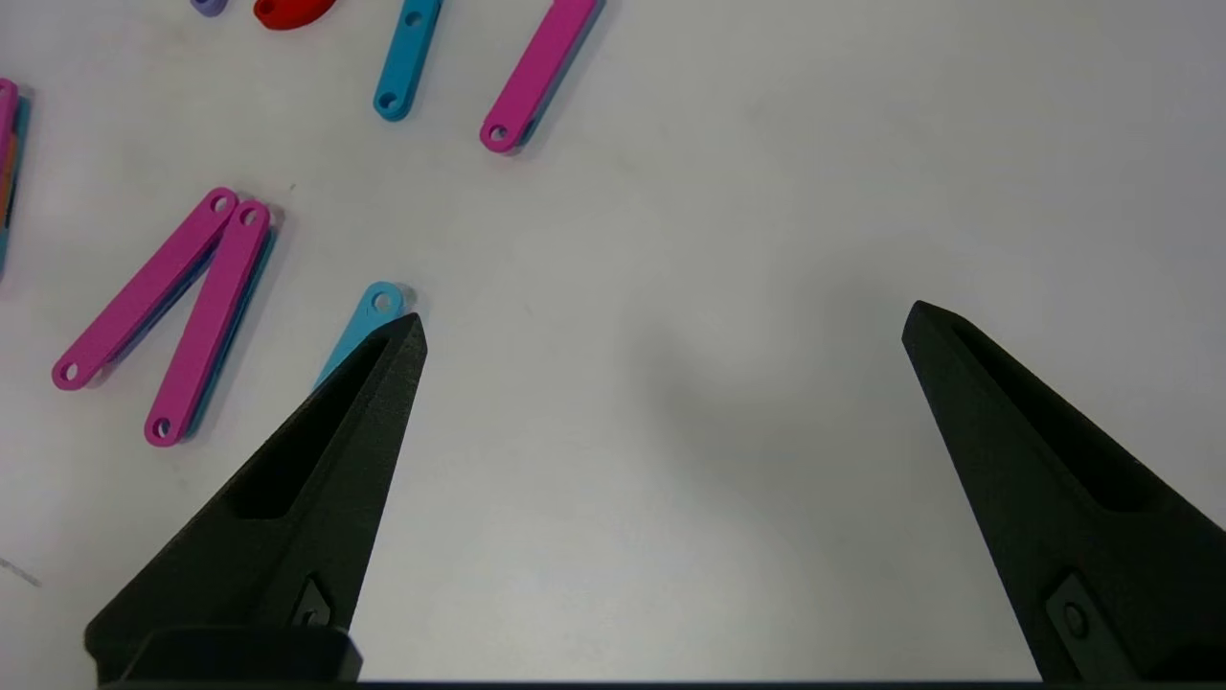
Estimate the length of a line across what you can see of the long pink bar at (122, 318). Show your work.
Real size ≈ 12.9 cm
Edges: (60, 388), (234, 194)
Size in pixels = √((234 − 60)² + (388 − 194)²) = 261 px
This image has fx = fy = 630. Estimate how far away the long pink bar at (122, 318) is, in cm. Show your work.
Depth = focal length × real size / size in pixels = 630 × 12.9 / 261 = 31.1 cm
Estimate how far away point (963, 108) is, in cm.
29.2
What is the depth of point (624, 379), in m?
0.285
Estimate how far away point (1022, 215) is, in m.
0.278
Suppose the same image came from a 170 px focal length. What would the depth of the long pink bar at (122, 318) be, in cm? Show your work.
Depth = focal length × real size / size in pixels = 170 × 12.9 / 261 = 8.4 cm
